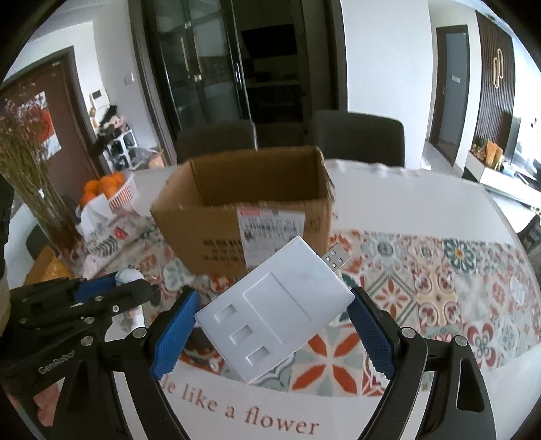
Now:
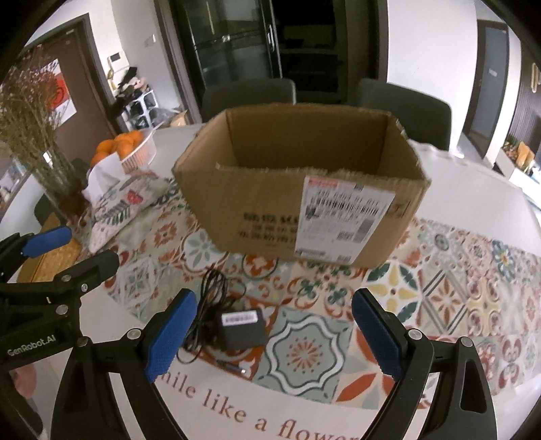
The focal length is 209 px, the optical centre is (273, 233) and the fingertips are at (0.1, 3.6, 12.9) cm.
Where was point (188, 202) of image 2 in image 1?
[164, 236]
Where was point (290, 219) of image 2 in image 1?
[235, 242]
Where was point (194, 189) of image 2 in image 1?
[166, 225]
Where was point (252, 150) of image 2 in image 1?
[212, 189]
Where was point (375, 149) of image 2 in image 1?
[310, 178]
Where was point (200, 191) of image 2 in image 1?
[170, 226]
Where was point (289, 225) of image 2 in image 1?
[236, 247]
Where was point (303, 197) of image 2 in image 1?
[239, 225]
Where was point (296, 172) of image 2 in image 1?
[231, 206]
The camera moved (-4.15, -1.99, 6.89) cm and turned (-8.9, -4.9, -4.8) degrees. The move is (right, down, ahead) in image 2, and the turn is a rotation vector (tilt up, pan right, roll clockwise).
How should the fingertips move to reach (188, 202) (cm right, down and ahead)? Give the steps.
In image 1: (164, 236)
Lens distortion: too large to triangulate
Depth ~ 21.3 cm
Right of the camera ~ -9.3 cm
Down from the camera ~ -3.4 cm
Offset = (right, down, depth) - fingertips = (-9.3, -3.4, 21.3) - (0.1, 3.6, 12.9) = (-9.4, -7.0, 8.4) cm
Would the fingertips close on that exact spot? no
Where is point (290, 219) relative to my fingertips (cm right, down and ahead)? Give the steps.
In image 1: (235, 242)
Lens distortion: small
Without the rotation = (235, 242) rotated by (8.9, 4.9, 4.8) degrees = (254, 207)
Disparity in x = 254 - 290 = -36 px
Pixels from centre = 254 - 273 = -19 px
Depth = (focal length * move right - pixels from centre * move ahead) / disparity = (209 * (-4.15) - (-19) * 6.89) / (-36) = (-867.35 - (-130.91)) / (-36) = -736.44 / (-36) = 20.5 cm
Right of the camera = (x - centre x) * depth / focal length = (290 - 273) * 20.5 / 209 = 1.7 cm
Down from the camera = (y - centre y) * depth / focal length = (219 - 233) * 20.5 / 209 = -1.4 cm
Offset = (right, down, depth) - fingertips = (1.7, -1.4, 20.5) - (0.1, 3.6, 12.9) = (1.6, -5.0, 7.6) cm
Would the fingertips close on that exact spot? no
